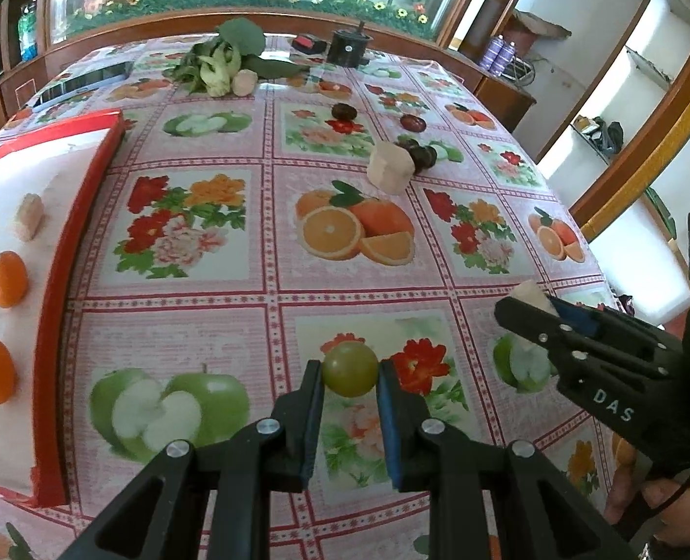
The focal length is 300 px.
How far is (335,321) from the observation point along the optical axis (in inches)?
6.56

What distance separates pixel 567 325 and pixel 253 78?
1.158 ft

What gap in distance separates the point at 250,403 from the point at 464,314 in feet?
0.48

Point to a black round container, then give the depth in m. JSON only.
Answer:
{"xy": [347, 48], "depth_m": 0.382}

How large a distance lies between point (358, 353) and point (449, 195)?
213 mm

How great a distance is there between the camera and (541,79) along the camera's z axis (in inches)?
42.88

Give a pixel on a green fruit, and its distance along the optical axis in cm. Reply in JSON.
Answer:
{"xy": [349, 369], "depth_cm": 10.6}

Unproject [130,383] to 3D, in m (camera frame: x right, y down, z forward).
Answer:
(-0.108, 0.050, 0.115)

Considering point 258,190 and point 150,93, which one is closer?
point 258,190

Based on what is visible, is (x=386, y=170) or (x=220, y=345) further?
(x=386, y=170)

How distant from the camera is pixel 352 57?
399mm

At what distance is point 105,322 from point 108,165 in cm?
14.8

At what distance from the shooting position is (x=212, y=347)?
0.14 meters

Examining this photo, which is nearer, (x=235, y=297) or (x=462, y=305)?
(x=235, y=297)

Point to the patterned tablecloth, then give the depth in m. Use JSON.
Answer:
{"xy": [264, 297], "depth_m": 0.162}

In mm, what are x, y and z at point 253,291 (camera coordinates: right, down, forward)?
(-51, 6, 162)

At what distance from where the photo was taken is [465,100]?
0.44 meters

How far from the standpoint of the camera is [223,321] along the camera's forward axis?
14.8 centimetres

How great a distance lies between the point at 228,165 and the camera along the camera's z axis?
0.688 ft

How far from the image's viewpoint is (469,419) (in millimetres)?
154
